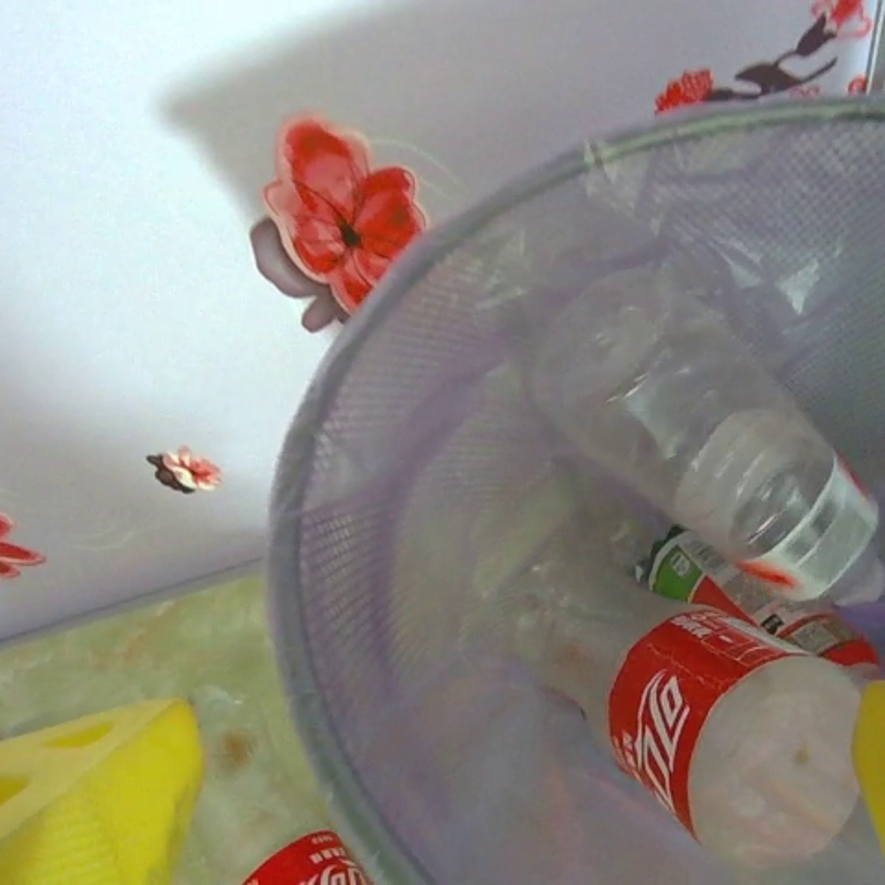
To narrow the gripper's gap from the bin located at (342, 609), is a move to the left or to the right needed?
=> left
Toward which side of the frame must the red-labelled bottle located at (729, 731) be moved to get to the bin located at (342, 609)? Say left or right.
=> left
Will the fingertips go beyond the bin located at (342, 609) if the gripper is pushed forward 32 millimeters?
=> no
Is 30 millimeters of forward travel too little to carry the fingertips to the point where they line up with the red-labelled bottle located at (729, 731)?
=> yes
